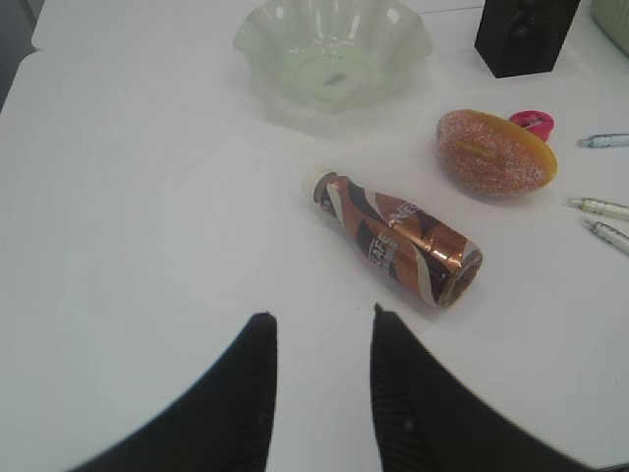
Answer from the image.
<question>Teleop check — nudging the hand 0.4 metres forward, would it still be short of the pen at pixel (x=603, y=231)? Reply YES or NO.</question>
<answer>NO</answer>
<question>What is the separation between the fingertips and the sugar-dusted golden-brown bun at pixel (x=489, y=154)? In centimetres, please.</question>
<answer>34.8 centimetres</answer>
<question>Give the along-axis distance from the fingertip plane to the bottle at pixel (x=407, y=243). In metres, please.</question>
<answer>0.229 metres</answer>
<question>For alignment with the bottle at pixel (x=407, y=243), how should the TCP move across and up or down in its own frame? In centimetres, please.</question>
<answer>right: 6.5 centimetres and down: 7.3 centimetres</answer>
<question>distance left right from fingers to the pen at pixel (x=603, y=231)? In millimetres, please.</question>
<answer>right: 246 millimetres</answer>
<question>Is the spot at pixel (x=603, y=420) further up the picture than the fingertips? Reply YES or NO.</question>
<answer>NO</answer>
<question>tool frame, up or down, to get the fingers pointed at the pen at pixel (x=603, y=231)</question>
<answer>down</answer>
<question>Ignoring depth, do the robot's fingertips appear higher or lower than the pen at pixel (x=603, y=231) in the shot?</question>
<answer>lower</answer>
